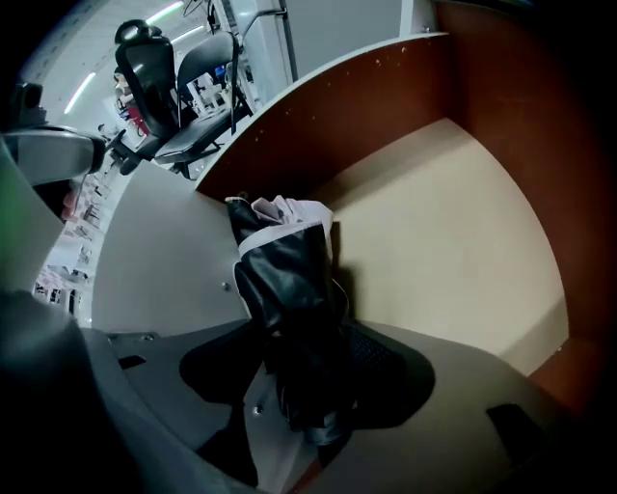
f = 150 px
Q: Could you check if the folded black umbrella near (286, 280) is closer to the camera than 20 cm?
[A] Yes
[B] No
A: A
